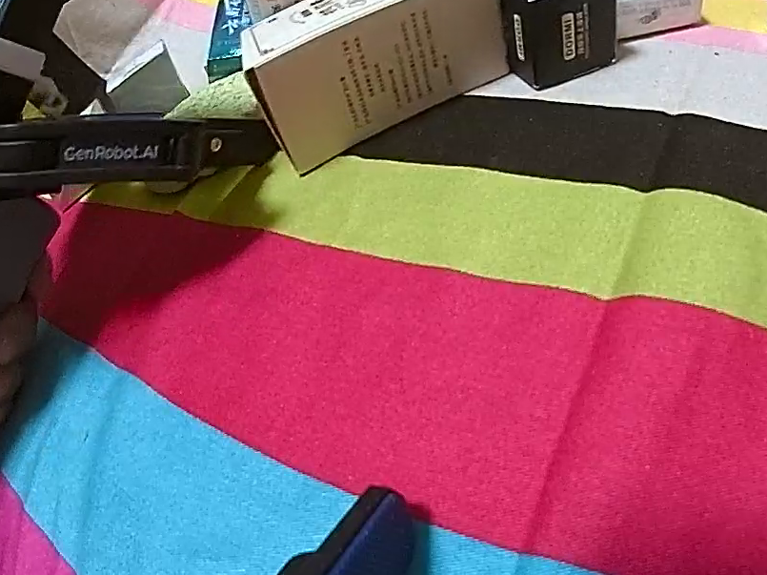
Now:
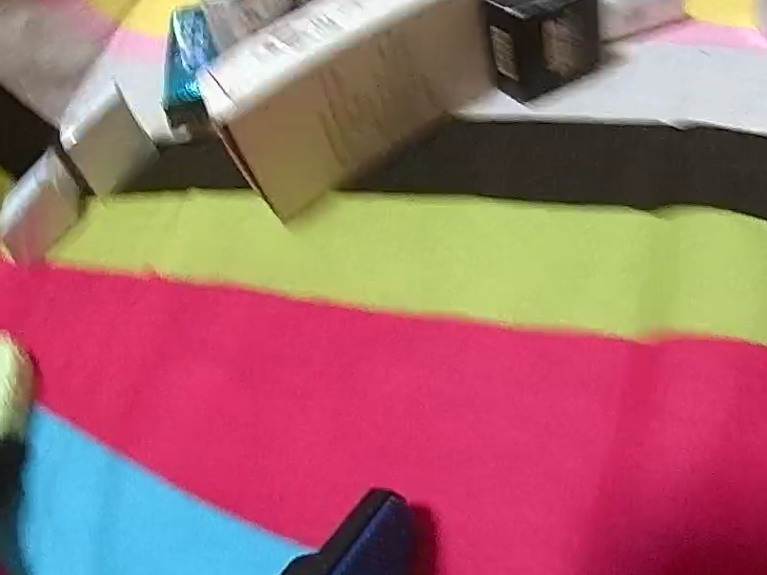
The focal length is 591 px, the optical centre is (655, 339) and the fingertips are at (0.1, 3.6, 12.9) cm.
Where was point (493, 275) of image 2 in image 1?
[485, 234]
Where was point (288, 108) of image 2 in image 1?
[313, 71]
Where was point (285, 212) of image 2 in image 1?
[303, 166]
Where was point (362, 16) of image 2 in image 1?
out of view
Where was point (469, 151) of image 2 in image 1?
[478, 126]
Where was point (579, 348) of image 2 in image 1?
[552, 302]
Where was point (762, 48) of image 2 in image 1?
out of view
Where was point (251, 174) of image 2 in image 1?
[276, 129]
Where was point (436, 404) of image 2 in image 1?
[416, 342]
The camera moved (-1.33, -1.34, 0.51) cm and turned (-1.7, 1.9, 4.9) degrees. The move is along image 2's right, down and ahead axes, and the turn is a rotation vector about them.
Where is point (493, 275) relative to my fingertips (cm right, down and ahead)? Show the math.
Match in image 1: (485, 234)
Lens distortion: small
With the camera's turn undone = (485, 234) rotated by (1.7, -1.9, -4.9) degrees = (453, 231)
Shift in y = 231 - 275 = -44 px
Pixels from centre = 231 - 339 = -108 px
Depth = (focal length * move down - pixels from centre * move ahead) / shift = (591 * (-1.34) - (-108) * 0.51) / (-44) = (-791.94 - (-55.08)) / (-44) = -736.86 / (-44) = 16.7 cm
Right of the camera ~ -4.8 cm
Down from the camera ~ -1.9 cm
Offset = (right, down, depth) - fingertips = (-4.8, -1.9, 16.7) - (0.1, 3.6, 12.9) = (-4.9, -5.5, 3.8) cm
Would the fingertips close on that exact spot? no
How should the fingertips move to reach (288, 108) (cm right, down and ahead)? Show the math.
Match in image 1: (313, 71)
Lens distortion: too large to triangulate
Depth ~ 15.6 cm
Right of the camera ~ -12.1 cm
Down from the camera ~ -7.6 cm
Offset = (right, down, depth) - fingertips = (-12.1, -7.6, 15.6) - (0.1, 3.6, 12.9) = (-12.2, -11.2, 2.7) cm
Would the fingertips close on that exact spot? no
